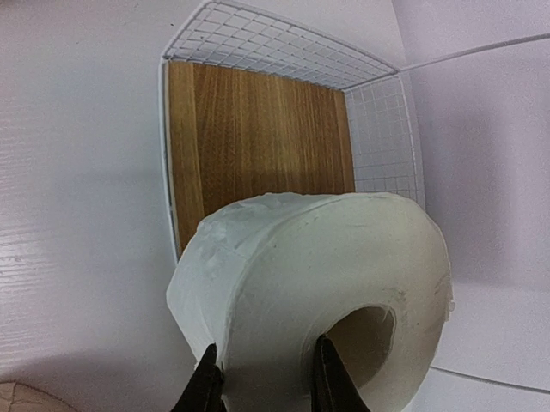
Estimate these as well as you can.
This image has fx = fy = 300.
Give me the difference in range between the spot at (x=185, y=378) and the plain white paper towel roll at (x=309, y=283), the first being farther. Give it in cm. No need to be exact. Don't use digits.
Twelve centimetres
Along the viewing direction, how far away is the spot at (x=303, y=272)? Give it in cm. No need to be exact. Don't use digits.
Eight centimetres
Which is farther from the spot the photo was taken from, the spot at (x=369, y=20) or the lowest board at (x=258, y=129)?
The spot at (x=369, y=20)
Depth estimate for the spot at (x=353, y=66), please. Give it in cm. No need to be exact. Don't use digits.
Thirty-two centimetres
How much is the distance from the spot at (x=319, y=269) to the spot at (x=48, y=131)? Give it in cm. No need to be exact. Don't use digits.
Eighteen centimetres
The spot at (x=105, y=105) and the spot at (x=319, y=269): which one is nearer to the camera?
The spot at (x=319, y=269)
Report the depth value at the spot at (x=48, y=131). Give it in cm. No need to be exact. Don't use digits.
Fifteen centimetres
